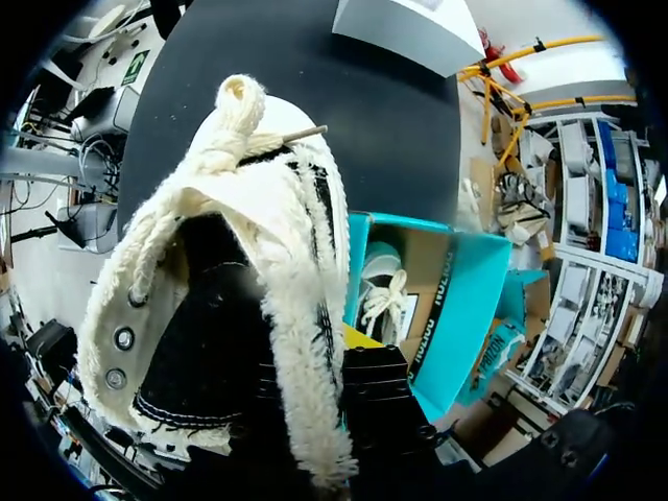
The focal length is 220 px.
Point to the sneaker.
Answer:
(230, 283)

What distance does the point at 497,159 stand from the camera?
1425mm

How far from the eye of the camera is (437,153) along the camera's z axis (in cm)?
39.4

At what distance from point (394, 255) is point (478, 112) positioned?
6.148ft

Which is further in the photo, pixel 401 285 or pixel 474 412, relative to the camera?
pixel 474 412

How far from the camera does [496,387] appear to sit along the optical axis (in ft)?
4.51

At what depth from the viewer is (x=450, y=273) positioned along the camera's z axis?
1.390ft

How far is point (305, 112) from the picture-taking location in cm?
31.3

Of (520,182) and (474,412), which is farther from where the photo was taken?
(474,412)

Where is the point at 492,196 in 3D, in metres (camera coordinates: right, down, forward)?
(1.219, -0.398, 1.368)

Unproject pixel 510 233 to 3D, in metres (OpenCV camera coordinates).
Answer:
(1.291, -0.108, 1.243)

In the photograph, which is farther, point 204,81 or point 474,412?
point 474,412

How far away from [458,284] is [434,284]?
0.06 m

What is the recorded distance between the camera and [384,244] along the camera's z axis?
14.22 inches

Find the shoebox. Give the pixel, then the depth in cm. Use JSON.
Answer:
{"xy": [454, 303], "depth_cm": 40.1}

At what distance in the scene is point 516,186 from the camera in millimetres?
1137

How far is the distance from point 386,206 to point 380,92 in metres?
0.23

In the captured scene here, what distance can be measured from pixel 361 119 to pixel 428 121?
0.517ft

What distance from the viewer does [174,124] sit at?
0.25 m
